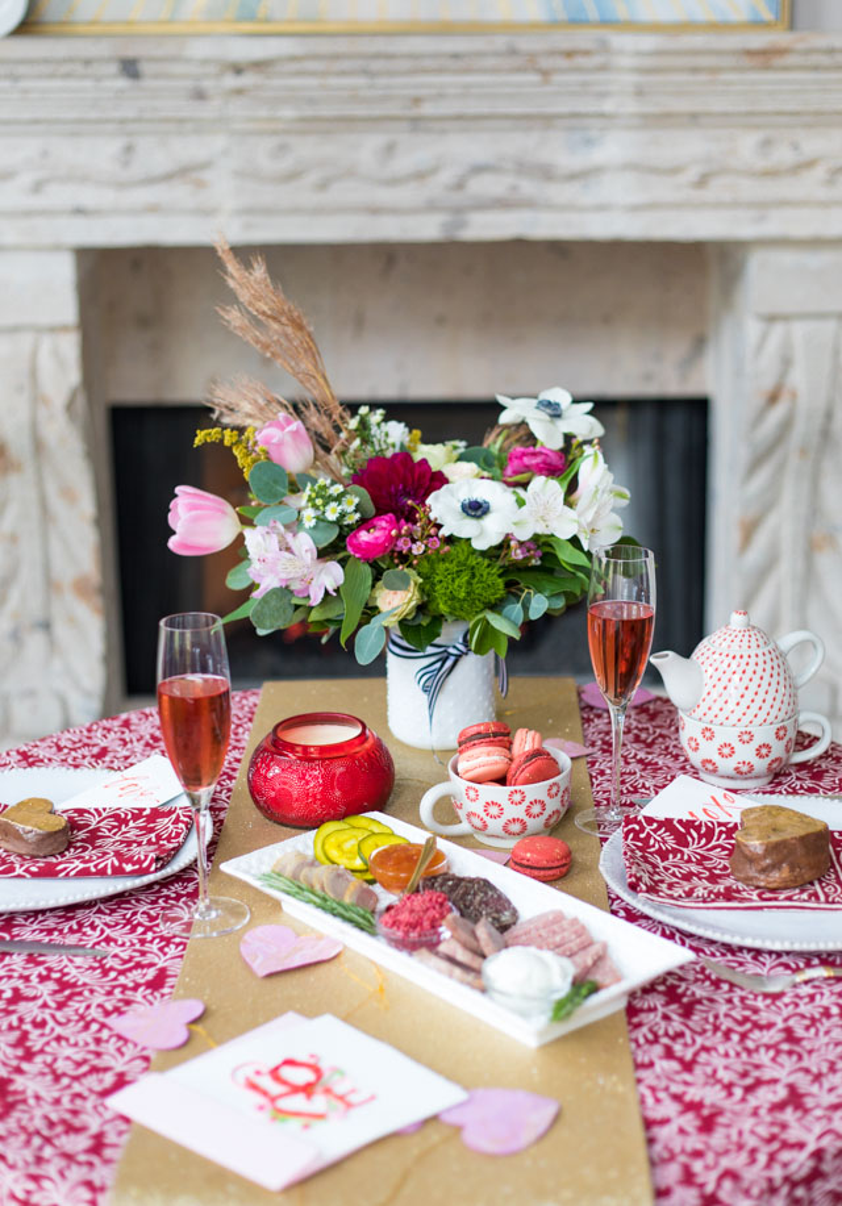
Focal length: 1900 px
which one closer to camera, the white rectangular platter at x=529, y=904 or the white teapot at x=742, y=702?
the white rectangular platter
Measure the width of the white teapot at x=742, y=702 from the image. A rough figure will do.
14cm
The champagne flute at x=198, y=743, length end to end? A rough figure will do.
22cm
